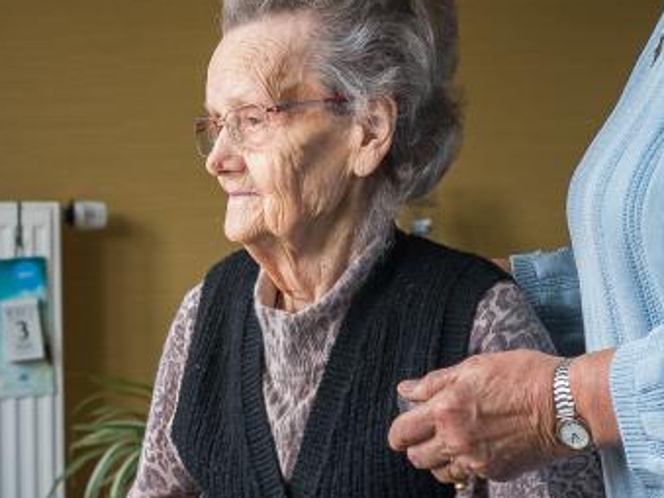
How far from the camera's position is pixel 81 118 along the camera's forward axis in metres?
3.37

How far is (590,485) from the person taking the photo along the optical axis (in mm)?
1512

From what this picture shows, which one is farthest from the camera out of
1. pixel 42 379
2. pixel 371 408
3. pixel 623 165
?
pixel 42 379

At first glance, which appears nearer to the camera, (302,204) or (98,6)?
(302,204)

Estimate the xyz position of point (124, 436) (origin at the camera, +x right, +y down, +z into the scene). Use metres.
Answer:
(-0.41, 0.37, 3.08)

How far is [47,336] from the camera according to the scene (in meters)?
3.16

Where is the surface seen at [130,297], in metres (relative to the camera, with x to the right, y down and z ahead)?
(-0.44, 0.11, 3.41)

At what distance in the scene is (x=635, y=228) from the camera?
1198mm

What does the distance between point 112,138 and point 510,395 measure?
7.46 ft

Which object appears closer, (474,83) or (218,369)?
(218,369)

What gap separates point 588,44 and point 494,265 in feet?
6.86

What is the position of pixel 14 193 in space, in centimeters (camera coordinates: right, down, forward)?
(-68, -12, 334)

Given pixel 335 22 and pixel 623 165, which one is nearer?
pixel 623 165

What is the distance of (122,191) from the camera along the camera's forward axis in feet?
11.1

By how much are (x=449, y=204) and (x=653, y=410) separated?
243 cm

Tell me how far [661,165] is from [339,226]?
58 cm

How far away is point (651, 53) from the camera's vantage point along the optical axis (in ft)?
4.43

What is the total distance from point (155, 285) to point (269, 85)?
176 cm

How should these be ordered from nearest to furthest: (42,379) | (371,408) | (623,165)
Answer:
1. (623,165)
2. (371,408)
3. (42,379)

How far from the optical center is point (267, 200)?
5.49 feet

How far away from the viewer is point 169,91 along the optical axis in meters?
3.41

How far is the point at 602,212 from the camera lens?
4.05 ft

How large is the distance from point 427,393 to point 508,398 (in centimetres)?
8
